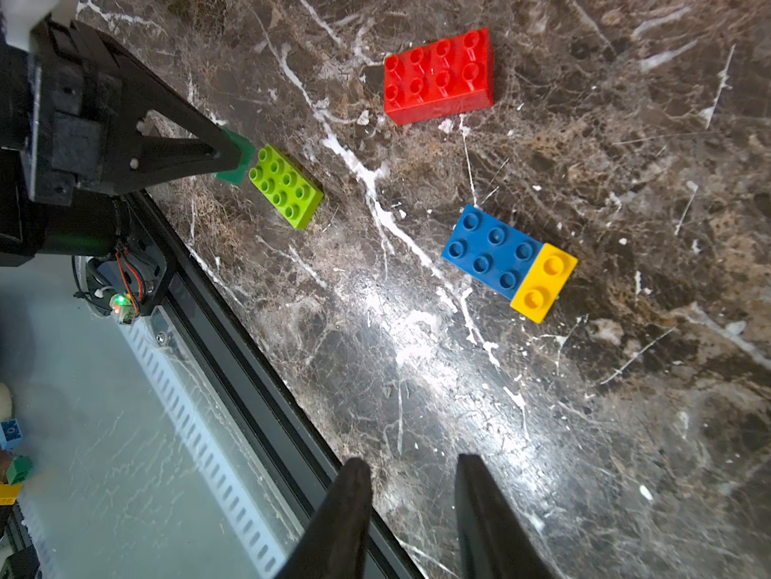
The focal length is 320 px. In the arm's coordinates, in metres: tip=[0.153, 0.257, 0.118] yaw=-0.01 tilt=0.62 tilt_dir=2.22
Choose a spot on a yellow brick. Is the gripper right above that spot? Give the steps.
Yellow brick: at (543, 281)
Spot straight below the gripper: (488, 380)
Gap right in the picture ≈ 0.032 m
Gap up in the picture ≈ 0.055 m
Picture right, in the arm's axes = (cos(yaw), sin(yaw)) = (cos(-0.01), sin(-0.01)) = (1.000, -0.010)
Picture up, in the arm's axes = (-sin(yaw), cos(yaw)) = (0.010, 1.000)
Move = gap right * picture right + gap up * picture up = 0.032 * (1.000, -0.010) + 0.055 * (0.010, 1.000) = (0.033, 0.055) m
New position = tip + move = (0.153, 0.257) + (0.033, 0.055) = (0.186, 0.312) m
Length of the move = sqrt(0.033^2 + 0.055^2) = 0.064 m
Lined up (within 0.02 m)? 0.064 >= 0.02, so no
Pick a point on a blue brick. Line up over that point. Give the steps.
Blue brick: at (489, 250)
Spot straight below the gripper: (488, 380)
Gap right in the picture ≈ 0.004 m
Gap up in the picture ≈ 0.071 m
Picture right, in the arm's axes = (cos(yaw), sin(yaw)) = (cos(-0.01), sin(-0.01)) = (1.000, -0.010)
Picture up, in the arm's axes = (-sin(yaw), cos(yaw)) = (0.010, 1.000)
Move = gap right * picture right + gap up * picture up = 0.004 * (1.000, -0.010) + 0.071 * (0.010, 1.000) = (0.005, 0.071) m
New position = tip + move = (0.153, 0.257) + (0.005, 0.071) = (0.158, 0.328) m
Length of the move = sqrt(0.005^2 + 0.071^2) = 0.071 m
Lined up already (within 0.02 m)? 0.071 >= 0.02, so no
